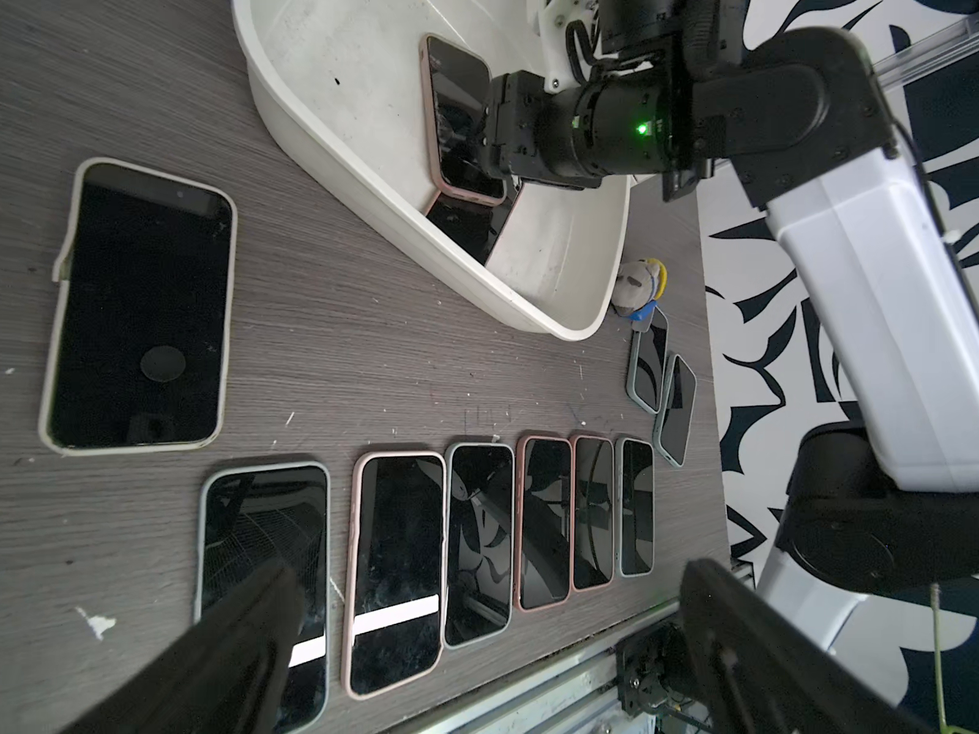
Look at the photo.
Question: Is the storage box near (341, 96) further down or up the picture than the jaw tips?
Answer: up

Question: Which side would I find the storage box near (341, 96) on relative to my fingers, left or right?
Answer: left

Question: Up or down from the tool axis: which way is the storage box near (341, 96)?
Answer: up

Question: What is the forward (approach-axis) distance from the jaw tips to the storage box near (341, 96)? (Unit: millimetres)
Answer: ~326 mm

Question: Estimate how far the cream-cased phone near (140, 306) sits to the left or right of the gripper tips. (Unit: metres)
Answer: left by 0.20 m

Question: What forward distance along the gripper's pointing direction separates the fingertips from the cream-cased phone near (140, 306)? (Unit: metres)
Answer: ~0.16 m

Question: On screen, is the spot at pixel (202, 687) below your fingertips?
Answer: yes

